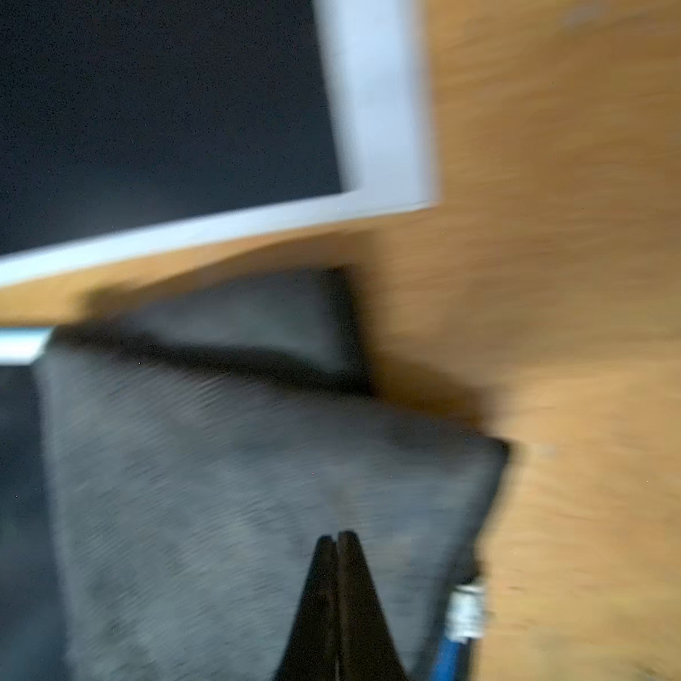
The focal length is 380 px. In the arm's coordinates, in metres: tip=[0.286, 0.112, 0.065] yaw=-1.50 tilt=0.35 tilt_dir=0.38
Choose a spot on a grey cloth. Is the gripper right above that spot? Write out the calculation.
Grey cloth: pixel (204, 466)
Where the gripper would land: (334, 480)
Offset right in the image ≈ -0.047 m
Offset up in the image ≈ 0.001 m
Image right, in the arm's axes = (cos(yaw), sin(yaw)) = (cos(-1.50), sin(-1.50)) = (0.071, -0.997)
Image up, in the arm's axes = (-sin(yaw), cos(yaw)) = (0.997, 0.071)
Move = offset right × image right + offset up × image up = -0.047 × (0.071, -0.997) + 0.001 × (0.997, 0.071) = (-0.002, 0.047) m
New position = tip + move = (0.286, 0.112) + (-0.002, 0.047) = (0.284, 0.159) m
Distance to move = √((-0.002)² + 0.047²) = 0.047 m
Lined up (within 0.02 m)? 0.047 ≥ 0.02, so no
